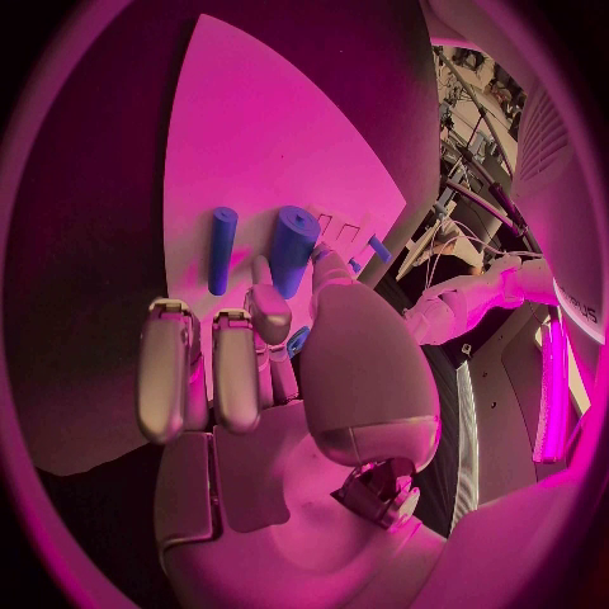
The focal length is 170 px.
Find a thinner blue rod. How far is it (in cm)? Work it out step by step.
Pixel: (221, 249)
Endpoints: (214, 295), (226, 207)
Size in pixels = √((226 − 214)² + (295 − 207)²) = 89 px
Physical size ≈ 5.1 cm
Depth = focal length × physical size ÷ size in pixels = 170 × 5.1 ÷ 89 = 9.7 cm
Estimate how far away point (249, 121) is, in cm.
6.8
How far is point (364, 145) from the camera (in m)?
0.127
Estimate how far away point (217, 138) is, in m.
0.065
